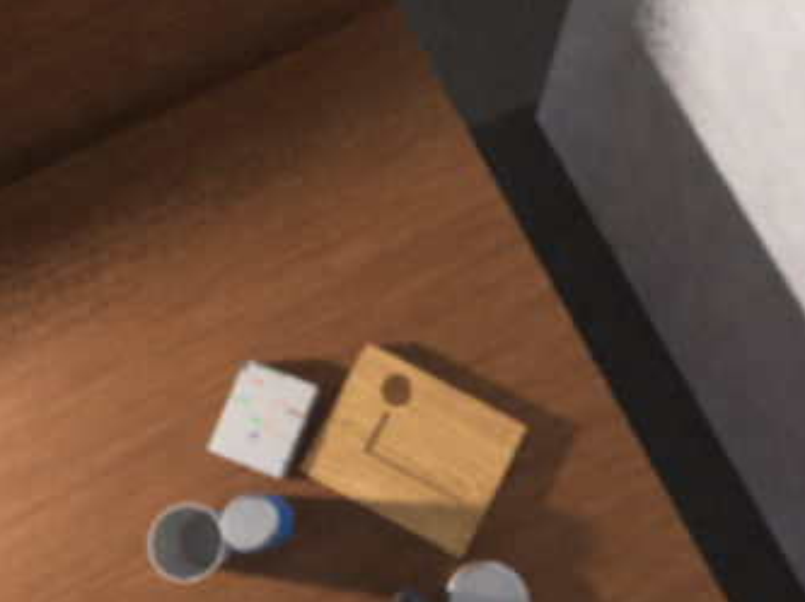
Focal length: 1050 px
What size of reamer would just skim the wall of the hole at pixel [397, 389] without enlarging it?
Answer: 4 centimetres.
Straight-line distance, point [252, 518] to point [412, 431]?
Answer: 21 centimetres.
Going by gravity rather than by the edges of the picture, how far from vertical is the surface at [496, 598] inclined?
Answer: 90 degrees.
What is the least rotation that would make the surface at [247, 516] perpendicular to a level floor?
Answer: 90 degrees.
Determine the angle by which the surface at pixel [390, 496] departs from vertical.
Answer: 90 degrees.
